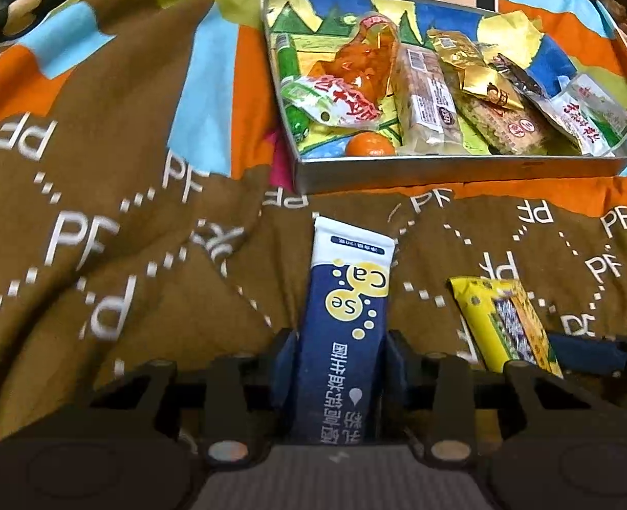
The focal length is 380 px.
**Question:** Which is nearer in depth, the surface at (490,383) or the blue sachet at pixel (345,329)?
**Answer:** That's the surface at (490,383).

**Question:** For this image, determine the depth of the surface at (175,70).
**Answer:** I'd say 0.218 metres.

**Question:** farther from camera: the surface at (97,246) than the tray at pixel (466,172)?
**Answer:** Nope.

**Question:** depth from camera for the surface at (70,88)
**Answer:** Maybe 0.163 metres.

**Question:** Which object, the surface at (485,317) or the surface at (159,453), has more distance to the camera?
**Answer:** The surface at (485,317) is the more distant one.

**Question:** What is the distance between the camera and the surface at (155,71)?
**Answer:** Around 0.207 metres.

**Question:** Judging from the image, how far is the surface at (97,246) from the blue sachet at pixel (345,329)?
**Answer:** Best guess: 0.111 metres.

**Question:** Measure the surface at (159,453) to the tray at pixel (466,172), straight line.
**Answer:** I'd say 0.251 metres.

